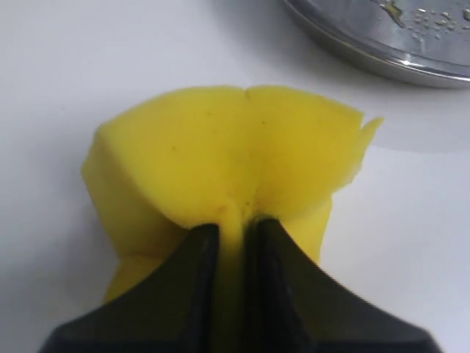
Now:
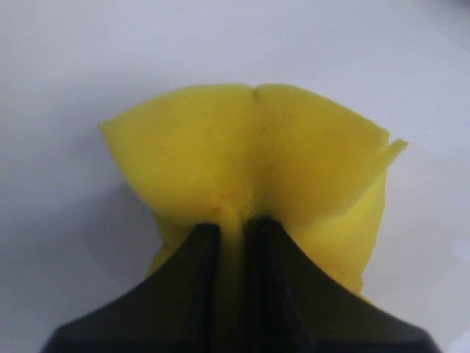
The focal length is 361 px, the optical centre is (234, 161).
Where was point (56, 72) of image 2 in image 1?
out of view
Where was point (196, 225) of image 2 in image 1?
on the gripper
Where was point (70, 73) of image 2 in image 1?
out of view
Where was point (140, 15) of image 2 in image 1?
out of view
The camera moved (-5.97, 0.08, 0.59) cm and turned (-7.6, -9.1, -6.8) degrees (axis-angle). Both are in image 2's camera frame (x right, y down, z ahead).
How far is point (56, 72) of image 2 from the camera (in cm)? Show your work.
Same point in image 1: out of view, so can't triangulate
Depth ≈ 17.7 cm
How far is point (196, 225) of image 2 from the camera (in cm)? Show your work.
Same point in image 1: it moves with the camera, so can't triangulate
Depth ≈ 11.1 cm
